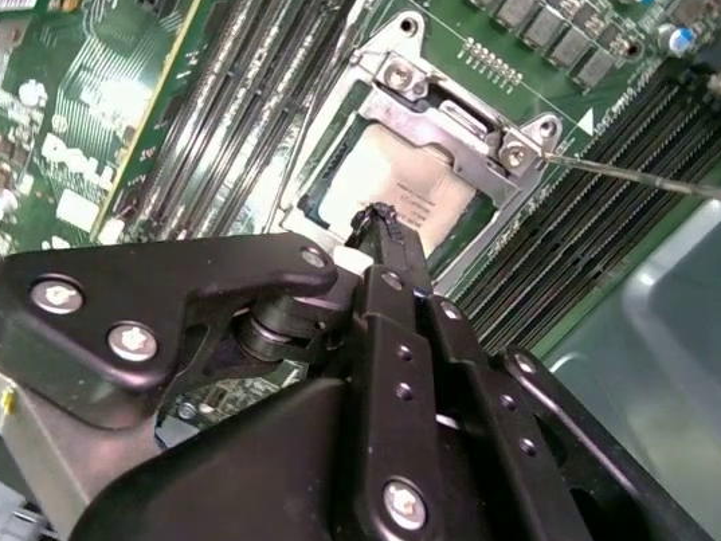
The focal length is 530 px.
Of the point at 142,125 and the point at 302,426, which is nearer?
the point at 302,426

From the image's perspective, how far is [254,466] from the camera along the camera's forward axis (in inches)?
2.69

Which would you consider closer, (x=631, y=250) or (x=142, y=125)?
(x=142, y=125)

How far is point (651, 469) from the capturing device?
0.158m

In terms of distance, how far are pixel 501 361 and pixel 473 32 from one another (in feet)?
0.342

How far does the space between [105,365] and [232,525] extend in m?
0.026

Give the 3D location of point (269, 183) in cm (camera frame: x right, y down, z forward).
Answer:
(-3.2, -3.1, 18.8)

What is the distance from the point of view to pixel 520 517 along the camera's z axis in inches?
2.87

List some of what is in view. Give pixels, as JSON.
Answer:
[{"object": "thin metal lever", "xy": [658, 183]}]

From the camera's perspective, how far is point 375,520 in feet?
0.199

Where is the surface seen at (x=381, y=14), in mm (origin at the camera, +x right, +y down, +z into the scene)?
(7, -78, 164)

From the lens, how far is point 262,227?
0.645 ft

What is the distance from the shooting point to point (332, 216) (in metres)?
0.188

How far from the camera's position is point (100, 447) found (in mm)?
68

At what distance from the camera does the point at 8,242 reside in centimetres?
20.2

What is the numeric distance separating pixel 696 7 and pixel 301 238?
5.51 inches

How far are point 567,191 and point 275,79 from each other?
0.105 m

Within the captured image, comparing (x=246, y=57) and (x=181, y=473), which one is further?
(x=246, y=57)
